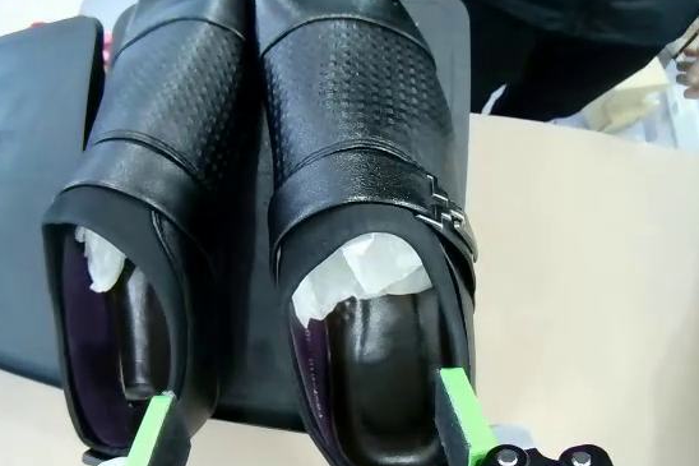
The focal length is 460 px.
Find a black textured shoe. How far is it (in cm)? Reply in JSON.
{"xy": [359, 119], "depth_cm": 16.7}
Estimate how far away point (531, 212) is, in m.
0.307
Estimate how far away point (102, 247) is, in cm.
20.9
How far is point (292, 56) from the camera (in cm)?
18.6
